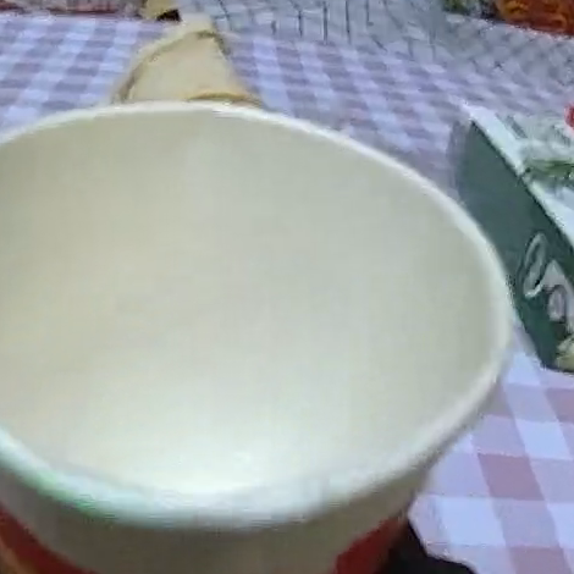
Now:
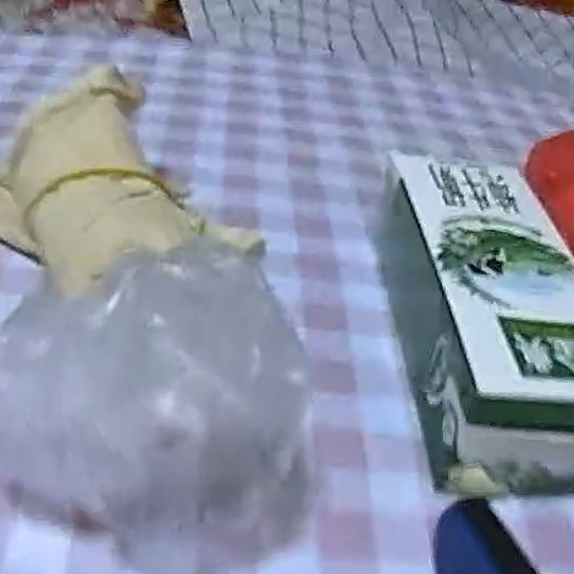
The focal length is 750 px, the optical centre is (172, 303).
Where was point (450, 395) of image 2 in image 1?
[553, 278]
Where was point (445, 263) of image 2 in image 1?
[530, 177]
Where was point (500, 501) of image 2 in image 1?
out of view
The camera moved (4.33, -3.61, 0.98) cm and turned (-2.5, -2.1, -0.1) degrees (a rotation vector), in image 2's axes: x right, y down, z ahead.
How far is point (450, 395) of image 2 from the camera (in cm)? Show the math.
Match in image 1: (553, 278)
Lens distortion: too large to triangulate
Depth by eye ≈ 17.2 cm
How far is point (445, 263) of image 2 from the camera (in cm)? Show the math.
Match in image 1: (530, 177)
Lens distortion: too large to triangulate
Depth by eye ≈ 19.4 cm
